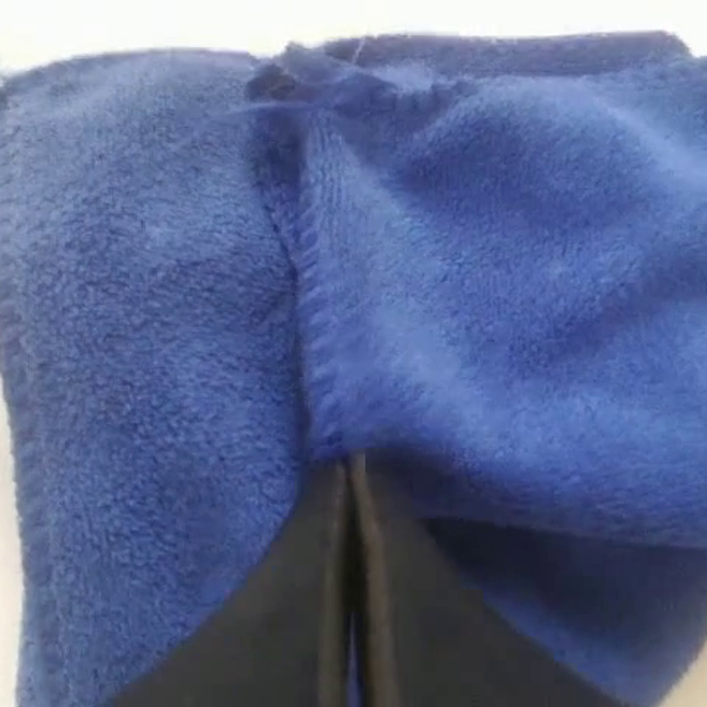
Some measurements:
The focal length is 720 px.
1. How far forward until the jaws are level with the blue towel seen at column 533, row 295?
~3.0 cm.
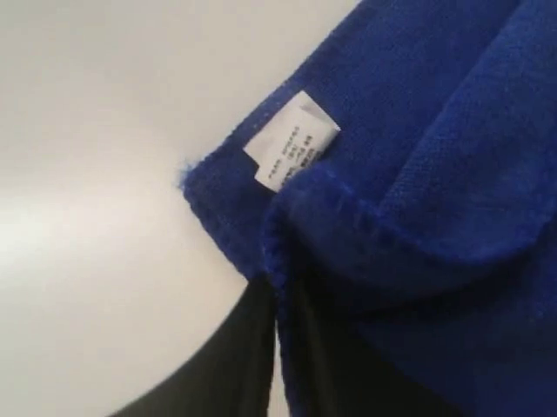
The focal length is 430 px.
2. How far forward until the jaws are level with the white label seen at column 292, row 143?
~2.6 cm.
